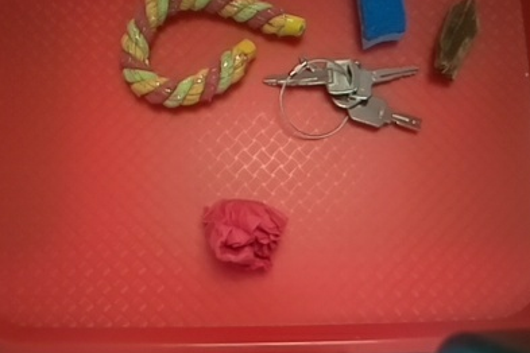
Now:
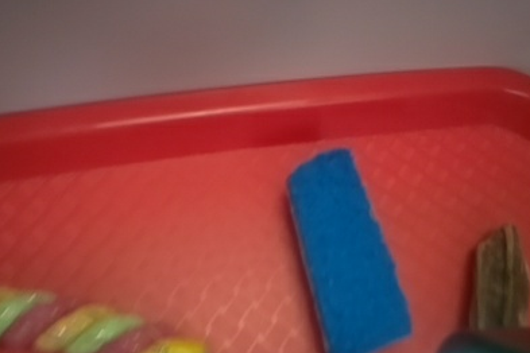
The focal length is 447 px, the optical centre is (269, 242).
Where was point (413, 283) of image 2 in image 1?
[413, 20]
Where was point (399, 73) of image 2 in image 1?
out of view
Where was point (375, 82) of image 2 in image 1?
out of view
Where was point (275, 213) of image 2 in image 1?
out of view
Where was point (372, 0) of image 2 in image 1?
out of view
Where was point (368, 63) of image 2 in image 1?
out of view
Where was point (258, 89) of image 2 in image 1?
out of view
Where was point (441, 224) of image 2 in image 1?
out of view
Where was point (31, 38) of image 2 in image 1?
out of view
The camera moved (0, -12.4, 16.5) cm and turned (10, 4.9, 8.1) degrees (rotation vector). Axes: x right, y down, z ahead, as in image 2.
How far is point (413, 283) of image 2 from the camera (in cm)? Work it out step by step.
Same point in image 1: (413, 20)
Lens distortion: too large to triangulate
Depth ≈ 16.5 cm
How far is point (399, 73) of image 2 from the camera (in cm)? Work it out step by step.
Same point in image 1: out of view, so can't triangulate
Depth ≈ 17.1 cm
